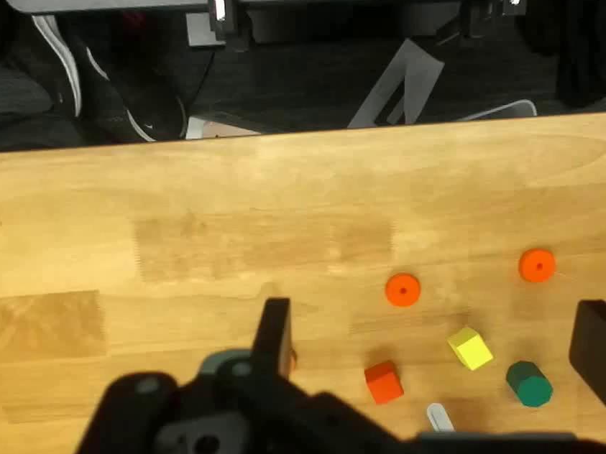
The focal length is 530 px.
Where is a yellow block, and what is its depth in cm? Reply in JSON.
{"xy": [469, 345], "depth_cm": 56.5}
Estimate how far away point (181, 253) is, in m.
0.553
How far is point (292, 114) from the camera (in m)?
1.259
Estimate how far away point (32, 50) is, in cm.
112.1
